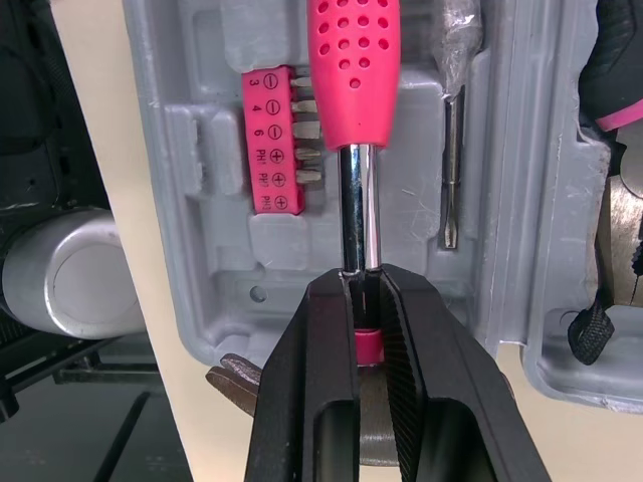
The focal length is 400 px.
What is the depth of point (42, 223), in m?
0.268
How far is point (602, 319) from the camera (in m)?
0.125
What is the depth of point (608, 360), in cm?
12.9
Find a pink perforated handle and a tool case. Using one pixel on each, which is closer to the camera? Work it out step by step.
Pink perforated handle: pixel (354, 34), depth: about 9.0 cm
Tool case: pixel (518, 276), depth: about 12.6 cm
Depths: 9.0 < 12.6
Answer: pink perforated handle
